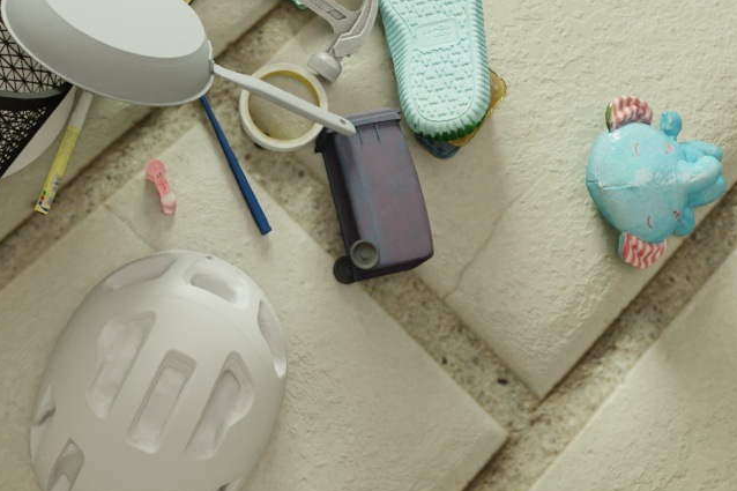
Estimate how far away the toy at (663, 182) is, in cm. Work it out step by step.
Edge pixels: (719, 147), (624, 262)
True size across the line of sight ≈ 15.8 cm
Apparent size = √((719 - 624)² + (262 - 147)²) = 149 px
Focal length ≈ 1060 px
Depth = focal length · true size / apparent size = 1060 · 15.8 / 149 = 112.4 cm
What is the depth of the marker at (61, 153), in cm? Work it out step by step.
Edge pixels: (87, 92), (41, 213)
True size across the line of sight ≈ 13.2 cm
Apparent size = √((87 - 41)² + (213 - 92)²) = 129 px
Depth = focal length · true size / apparent size = 1060 · 13.2 / 129 = 108.5 cm
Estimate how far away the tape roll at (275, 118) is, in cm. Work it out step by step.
Edge pixels: (237, 107), (328, 107)
True size across the line of sight ≈ 9.6 cm
Apparent size = 328 - 237 = 91 px
Depth = focal length · true size / apparent size = 1060 · 9.6 / 91 = 111.8 cm
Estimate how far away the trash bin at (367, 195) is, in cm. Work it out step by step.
Edge pixels: (359, 113), (386, 275)
True size across the line of sight ≈ 16.6 cm
Apparent size = √((386 - 359)² + (275 - 113)²) = 164 px
Depth = focal length · true size / apparent size = 1060 · 16.6 / 164 = 107.3 cm
